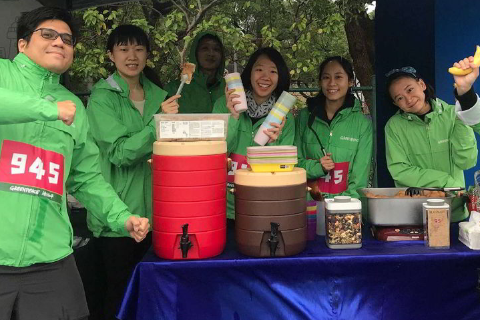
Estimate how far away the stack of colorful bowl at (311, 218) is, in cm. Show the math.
Endpoints: (311, 200), (311, 240)
Physical span ≈ 19.3 cm
Span in pixels = 240 - 200 = 40 px
Focal length ≈ 570 px
Depth = focal length * physical span / span in pixels = 570 * 19.3 / 40 = 275.0 cm
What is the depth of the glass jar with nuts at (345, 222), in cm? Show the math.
Endpoints: (343, 195), (343, 249)
Physical span ≈ 24.1 cm
Span in pixels = 249 - 195 = 54 px
Depth = focal length * physical span / span in pixels = 570 * 24.1 / 54 = 254.4 cm
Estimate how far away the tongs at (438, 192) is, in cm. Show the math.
Endpoints: (404, 192), (464, 193)
Physical span ≈ 29.7 cm
Span in pixels = sqrt((464 - 404)^2 + (193 - 192)^2) = 60 px
Depth = focal length * physical span / span in pixels = 570 * 29.7 / 60 = 282.1 cm
